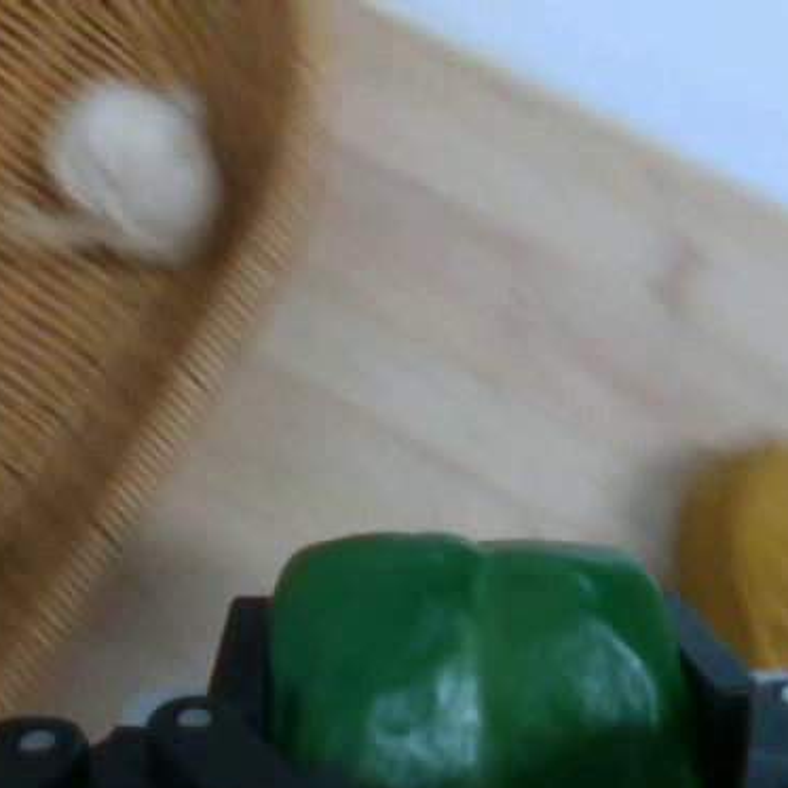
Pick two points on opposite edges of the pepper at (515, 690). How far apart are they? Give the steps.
Actual size ≈ 5.2 cm
Edge pixels: (271, 690), (687, 690)
Size in pixels = 687 − 271 = 416 px
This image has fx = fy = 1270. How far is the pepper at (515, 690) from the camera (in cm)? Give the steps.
Depth = focal length × actual size / size in pixels = 1270 × 5.2 / 416 = 15.9 cm
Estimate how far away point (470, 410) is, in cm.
39.5
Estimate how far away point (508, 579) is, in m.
0.166
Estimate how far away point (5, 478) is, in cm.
39.3
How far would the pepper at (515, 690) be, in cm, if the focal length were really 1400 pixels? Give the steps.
Depth = focal length × actual size / size in pixels = 1400 × 5.2 / 416 = 17.5 cm
